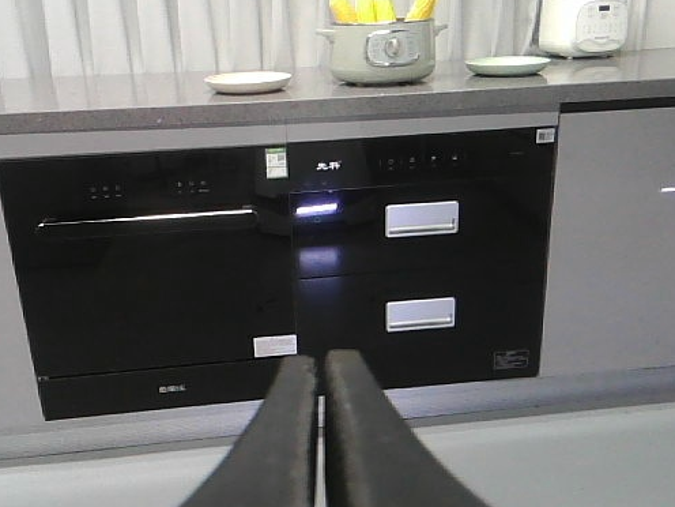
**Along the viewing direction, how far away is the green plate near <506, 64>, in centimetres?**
158.3cm

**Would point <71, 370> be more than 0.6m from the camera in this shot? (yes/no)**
Yes

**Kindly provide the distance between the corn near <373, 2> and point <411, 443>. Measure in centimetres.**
166.5cm

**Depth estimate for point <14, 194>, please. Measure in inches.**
53.2in

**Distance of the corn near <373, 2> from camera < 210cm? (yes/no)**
Yes

